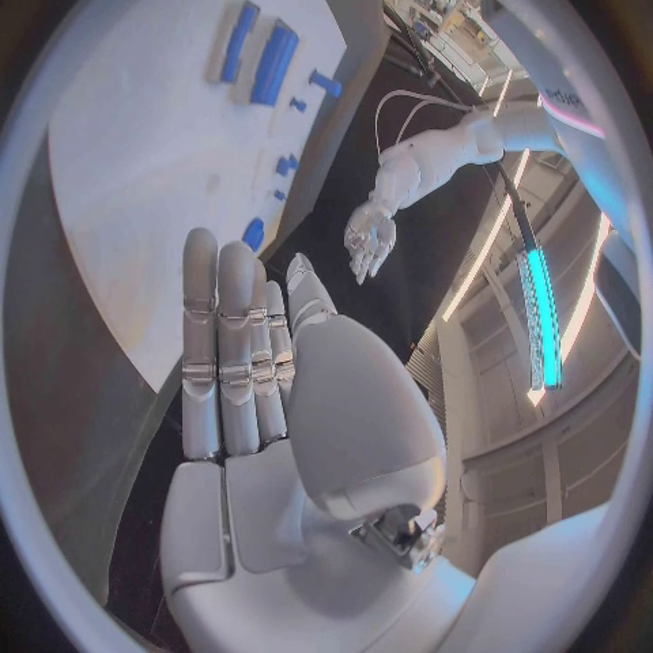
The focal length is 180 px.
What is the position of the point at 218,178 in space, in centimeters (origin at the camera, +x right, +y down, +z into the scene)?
(-10.7, -12.3, 15.2)

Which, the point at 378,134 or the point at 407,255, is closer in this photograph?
the point at 378,134

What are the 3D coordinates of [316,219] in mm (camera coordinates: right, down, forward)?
(-22, -412, 839)

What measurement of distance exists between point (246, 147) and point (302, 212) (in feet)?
1.711

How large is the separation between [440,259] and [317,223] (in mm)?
682

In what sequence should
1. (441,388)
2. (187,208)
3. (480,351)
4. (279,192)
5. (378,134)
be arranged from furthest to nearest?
(480,351)
(441,388)
(378,134)
(279,192)
(187,208)

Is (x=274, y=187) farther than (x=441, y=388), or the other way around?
(x=441, y=388)

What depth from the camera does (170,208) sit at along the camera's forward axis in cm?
11.3

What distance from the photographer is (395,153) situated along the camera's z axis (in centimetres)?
32.1

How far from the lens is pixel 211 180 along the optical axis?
14.3 centimetres

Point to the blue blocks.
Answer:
(272, 61)

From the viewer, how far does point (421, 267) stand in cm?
91.8

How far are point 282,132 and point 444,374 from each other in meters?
2.133

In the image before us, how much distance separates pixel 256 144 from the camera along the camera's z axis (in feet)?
0.569

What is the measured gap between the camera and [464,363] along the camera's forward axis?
1956mm

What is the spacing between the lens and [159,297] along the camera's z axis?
0.148 meters

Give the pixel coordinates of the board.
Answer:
(151,178)

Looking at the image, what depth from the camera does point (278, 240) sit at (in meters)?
0.512

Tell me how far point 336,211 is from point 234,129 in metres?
0.742
